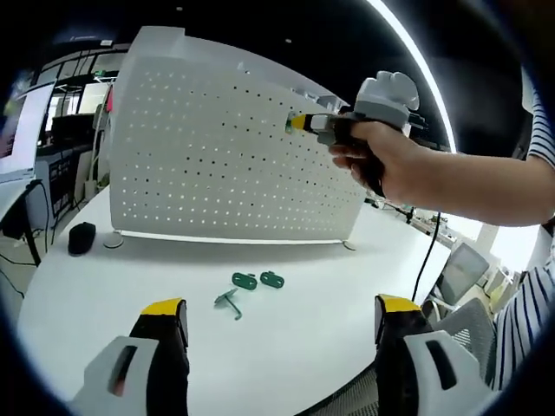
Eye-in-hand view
### Depth estimate for point <137, 310>, please. Tell me briefly.
I'd say 0.169 m.

### Find the distance between point <404, 292> and the camera. Tell me briefly.
Roughly 0.394 m.

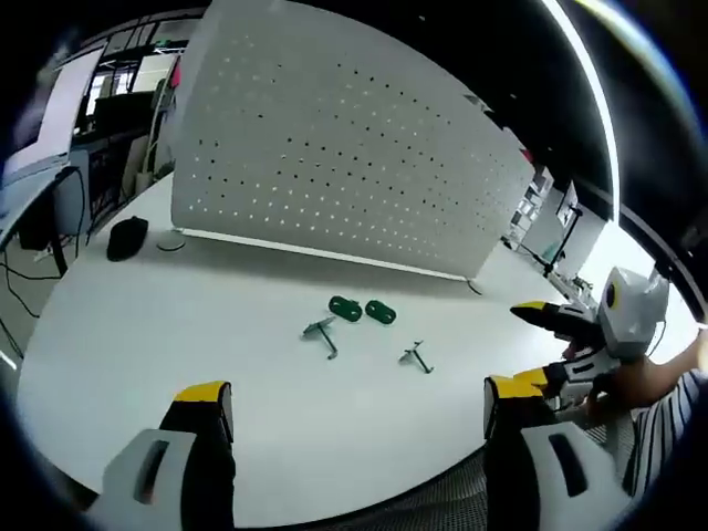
### Depth estimate for point <402, 132>, please. Tell me briefly.
I'd say 0.315 m.

### Find the distance between point <401, 180> and the camera. Tell me briefly.
Roughly 0.370 m.

